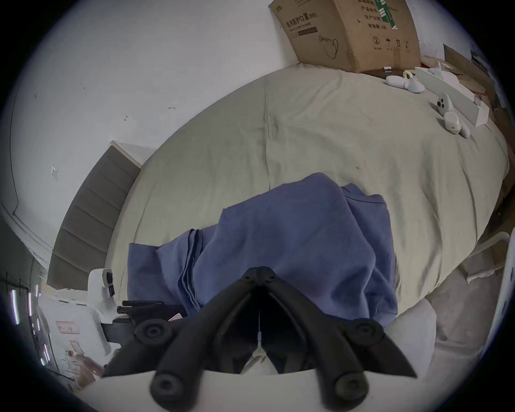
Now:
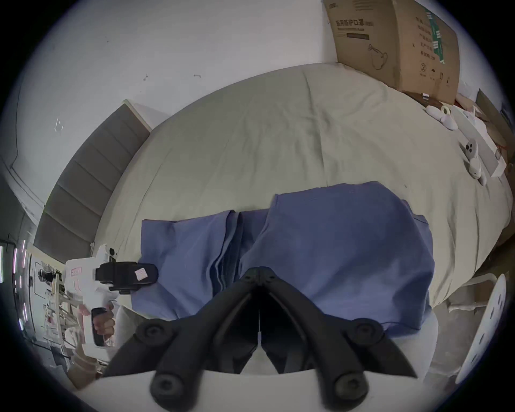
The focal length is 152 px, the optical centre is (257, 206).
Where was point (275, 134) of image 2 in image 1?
[231, 152]
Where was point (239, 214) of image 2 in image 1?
[197, 231]
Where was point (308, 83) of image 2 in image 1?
[266, 92]
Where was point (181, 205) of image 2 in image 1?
[163, 230]
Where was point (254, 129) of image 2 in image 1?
[216, 151]
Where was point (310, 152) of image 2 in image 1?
[258, 161]
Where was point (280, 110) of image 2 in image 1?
[238, 127]
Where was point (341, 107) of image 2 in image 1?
[292, 108]
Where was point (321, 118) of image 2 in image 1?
[271, 125]
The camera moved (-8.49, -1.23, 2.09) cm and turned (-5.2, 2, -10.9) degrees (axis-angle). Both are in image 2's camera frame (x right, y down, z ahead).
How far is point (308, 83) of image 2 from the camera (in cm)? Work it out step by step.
In image 1: (266, 92)
Lens distortion: too large to triangulate
Depth by eye ≈ 43.6 cm
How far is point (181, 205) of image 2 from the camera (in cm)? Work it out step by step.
In image 1: (163, 230)
Lens distortion: too large to triangulate
Depth by eye ≈ 29.8 cm
